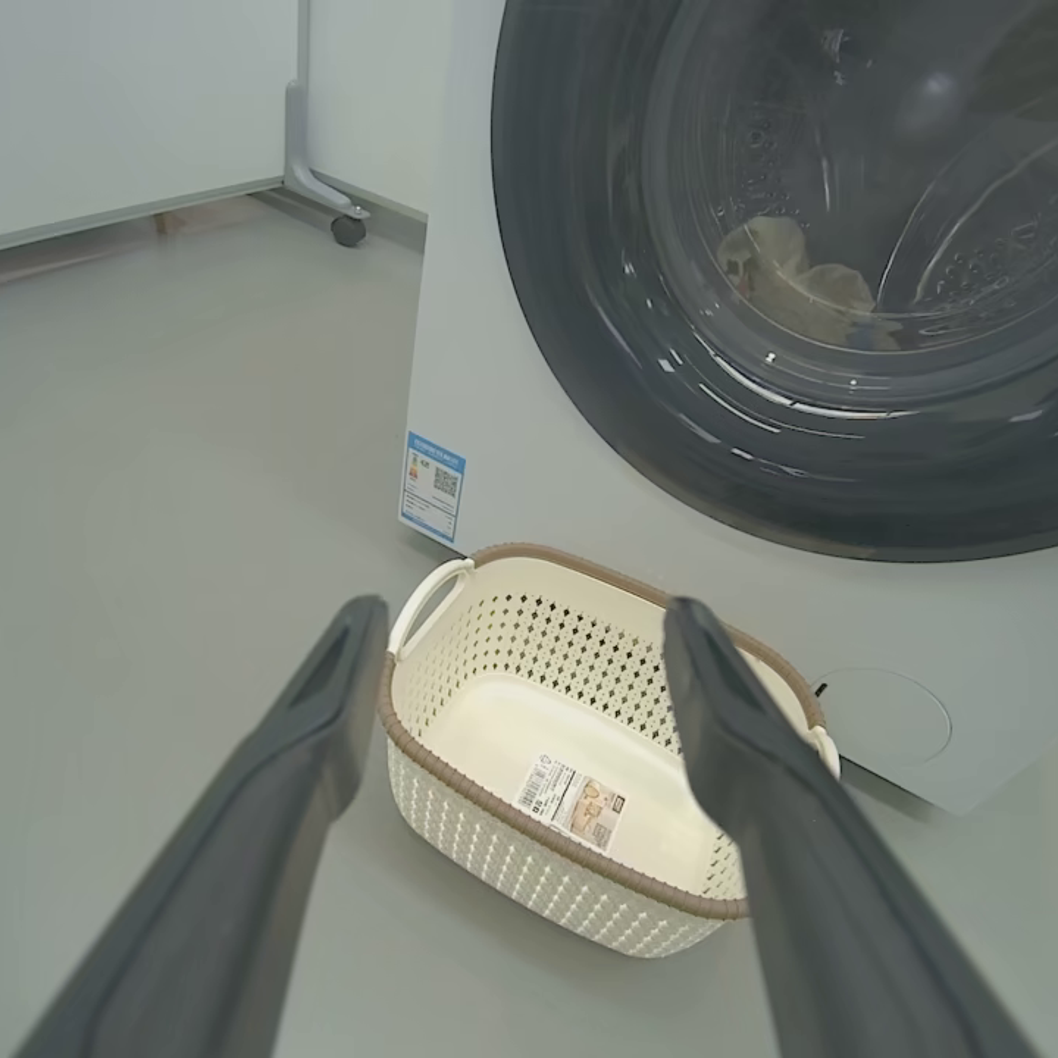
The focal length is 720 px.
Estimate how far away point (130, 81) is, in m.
1.08
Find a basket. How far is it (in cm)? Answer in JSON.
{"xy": [534, 747], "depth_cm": 61.4}
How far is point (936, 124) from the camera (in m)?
0.42
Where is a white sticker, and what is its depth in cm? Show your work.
Pixel: (566, 798)
Edges: (526, 779), (618, 825)
Size in pixels = sqrt((618 - 526)**2 + (825 - 779)**2) = 103 px
Real size ~ 8.1 cm
Distance = focal length * real size / size in pixels = 720 * 8.1 / 103 = 56.6 cm
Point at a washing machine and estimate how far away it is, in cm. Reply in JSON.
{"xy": [945, 291], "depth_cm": 45.6}
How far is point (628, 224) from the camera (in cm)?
48.6
